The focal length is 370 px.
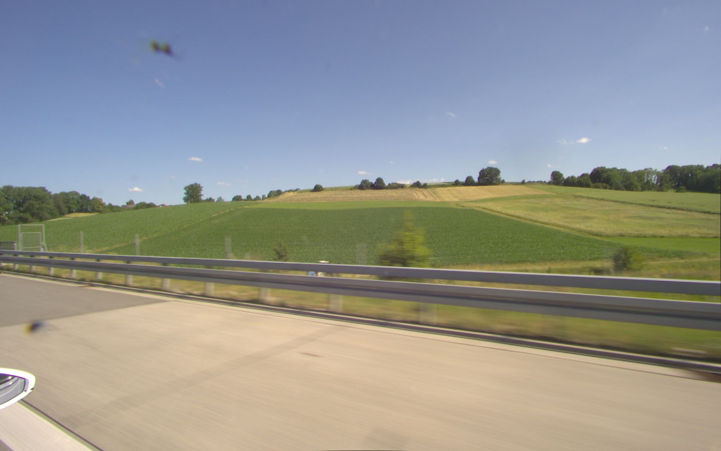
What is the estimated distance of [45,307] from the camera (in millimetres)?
7953

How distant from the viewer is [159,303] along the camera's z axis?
8.47 meters

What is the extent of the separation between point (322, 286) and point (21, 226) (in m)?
22.2

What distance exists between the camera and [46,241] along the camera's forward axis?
2117 centimetres

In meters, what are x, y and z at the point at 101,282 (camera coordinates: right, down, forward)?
(-8.58, 1.58, 12.19)

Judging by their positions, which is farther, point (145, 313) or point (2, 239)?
point (2, 239)

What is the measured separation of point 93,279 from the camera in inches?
500

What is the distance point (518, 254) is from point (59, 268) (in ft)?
248

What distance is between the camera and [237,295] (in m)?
9.23

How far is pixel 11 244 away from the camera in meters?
20.2

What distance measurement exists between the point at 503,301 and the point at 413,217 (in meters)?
8.03

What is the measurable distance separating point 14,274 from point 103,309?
38.0ft

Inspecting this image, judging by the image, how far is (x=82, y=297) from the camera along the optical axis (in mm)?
9292

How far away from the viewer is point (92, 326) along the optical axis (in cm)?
632

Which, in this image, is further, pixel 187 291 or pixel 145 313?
pixel 187 291

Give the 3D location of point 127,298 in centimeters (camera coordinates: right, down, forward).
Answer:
(-570, 156, 899)

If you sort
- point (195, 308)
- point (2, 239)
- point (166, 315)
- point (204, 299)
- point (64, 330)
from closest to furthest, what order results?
point (64, 330) → point (166, 315) → point (195, 308) → point (204, 299) → point (2, 239)

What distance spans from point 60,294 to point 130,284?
186cm

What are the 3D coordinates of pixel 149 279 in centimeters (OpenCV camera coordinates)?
(-739, 156, 1286)

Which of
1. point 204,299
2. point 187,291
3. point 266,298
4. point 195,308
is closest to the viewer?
point 195,308

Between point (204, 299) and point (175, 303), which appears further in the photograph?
point (204, 299)

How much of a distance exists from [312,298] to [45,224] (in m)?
21.2

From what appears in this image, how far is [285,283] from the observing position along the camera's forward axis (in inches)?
304
